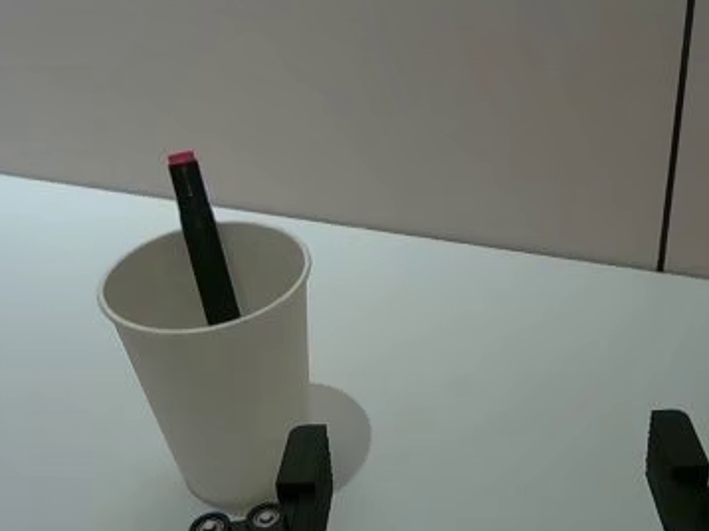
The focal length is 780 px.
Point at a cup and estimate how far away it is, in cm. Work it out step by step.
Location: (218, 357)
Edge pixels: (149, 399), (306, 324)
Size in the image = sqrt((306 - 149)^2 + (399 - 324)^2) = 174 px
Actual size: about 7.2 cm
Depth = focal length * actual size / size in the image = 780 * 7.2 / 174 = 32.3 cm
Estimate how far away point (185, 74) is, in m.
0.567
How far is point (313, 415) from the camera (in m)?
0.418
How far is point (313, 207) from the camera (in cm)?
59.2
